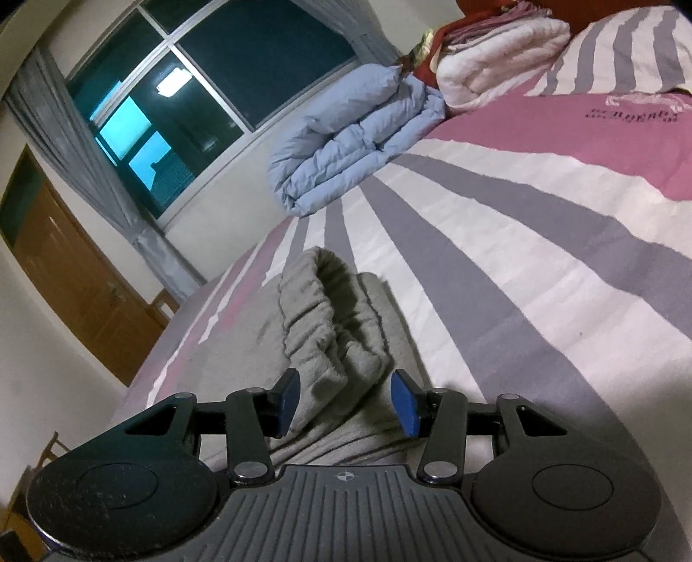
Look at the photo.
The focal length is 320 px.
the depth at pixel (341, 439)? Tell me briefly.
Pixel (341, 439) has a depth from the camera of 15.7 centimeters.
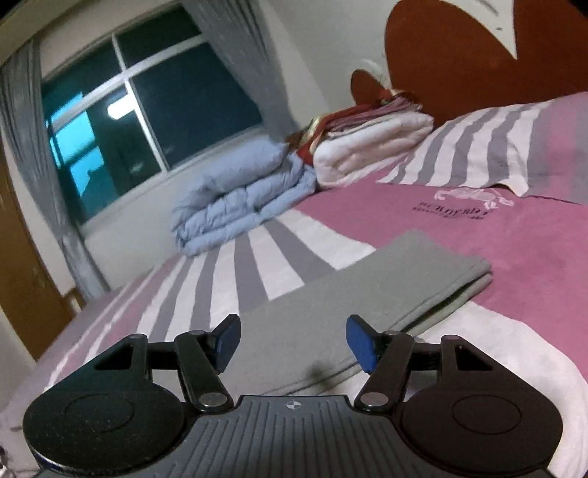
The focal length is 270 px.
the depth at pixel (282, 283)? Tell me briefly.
Pixel (282, 283) has a depth from the camera of 40.9 centimeters.
